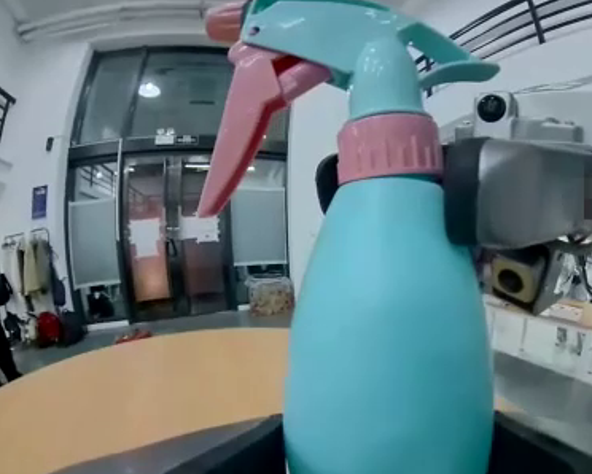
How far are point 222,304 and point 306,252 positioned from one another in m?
1.59

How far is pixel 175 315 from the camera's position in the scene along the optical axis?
3722mm

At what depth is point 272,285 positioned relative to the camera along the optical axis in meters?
3.65

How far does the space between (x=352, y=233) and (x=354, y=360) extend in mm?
35

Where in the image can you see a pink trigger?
[242, 115]

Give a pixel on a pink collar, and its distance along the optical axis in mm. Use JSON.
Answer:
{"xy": [390, 148], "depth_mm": 67}

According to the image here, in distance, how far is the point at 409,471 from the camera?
0.138ft

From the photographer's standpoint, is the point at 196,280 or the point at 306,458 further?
the point at 196,280

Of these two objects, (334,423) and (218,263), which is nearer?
(334,423)

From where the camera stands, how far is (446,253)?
0.06 m

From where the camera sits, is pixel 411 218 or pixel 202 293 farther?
pixel 202 293

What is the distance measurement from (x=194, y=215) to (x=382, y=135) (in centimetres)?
418.7

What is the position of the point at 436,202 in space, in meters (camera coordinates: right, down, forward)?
(0.038, -0.011, 0.061)

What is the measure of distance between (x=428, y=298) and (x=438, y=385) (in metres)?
0.02

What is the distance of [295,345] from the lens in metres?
0.07

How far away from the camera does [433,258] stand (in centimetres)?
5.6

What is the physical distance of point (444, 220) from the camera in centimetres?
5.9

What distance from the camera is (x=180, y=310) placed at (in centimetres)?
374.5

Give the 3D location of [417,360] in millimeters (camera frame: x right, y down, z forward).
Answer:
(29, 30, 49)
